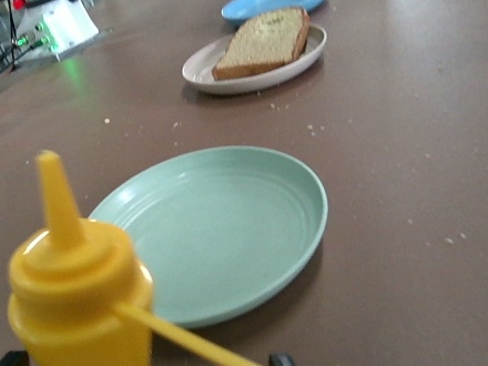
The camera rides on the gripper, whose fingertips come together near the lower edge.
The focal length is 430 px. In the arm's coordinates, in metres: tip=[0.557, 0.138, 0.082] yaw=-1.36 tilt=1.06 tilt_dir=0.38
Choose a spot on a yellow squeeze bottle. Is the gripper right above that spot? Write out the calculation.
Yellow squeeze bottle: at (79, 267)
Spot straight below the gripper: (153, 364)
Gap right in the picture ~ 0.000 m
Gap up in the picture ~ -0.006 m (measured parallel to the ground, though from here the point appears above the landing spot)
Picture right, in the arm's axes = (cos(yaw), sin(yaw)) = (cos(-1.36), sin(-1.36)) = (0.209, -0.978)
Picture up, in the arm's axes = (-sin(yaw), cos(yaw)) = (0.978, 0.209)
Move = gap right * picture right + gap up * picture up = 0.000 * (0.209, -0.978) + (-0.006) * (0.978, 0.209) = (-0.006, -0.001) m
Target = tip + move = (0.557, 0.138) + (-0.006, -0.001) = (0.551, 0.137) m
Length of the move = sqrt((-0.006)**2 + (-0.001)**2) = 0.006 m
Lined up (within 0.02 m)? 0.006 < 0.02, so yes
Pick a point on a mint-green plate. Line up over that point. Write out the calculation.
Mint-green plate: at (224, 222)
Spot straight below the gripper: (153, 364)
Gap right in the picture ~ 0.023 m
Gap up in the picture ~ 0.176 m
Picture right, in the arm's axes = (cos(yaw), sin(yaw)) = (cos(-1.36), sin(-1.36)) = (0.209, -0.978)
Picture up, in the arm's axes = (-sin(yaw), cos(yaw)) = (0.978, 0.209)
Move = gap right * picture right + gap up * picture up = 0.023 * (0.209, -0.978) + 0.176 * (0.978, 0.209) = (0.177, 0.014) m
Target = tip + move = (0.557, 0.138) + (0.177, 0.014) = (0.734, 0.152) m
Length of the move = sqrt(0.177**2 + 0.014**2) = 0.178 m
Already lined up (within 0.02 m)? 0.178 >= 0.02, so no
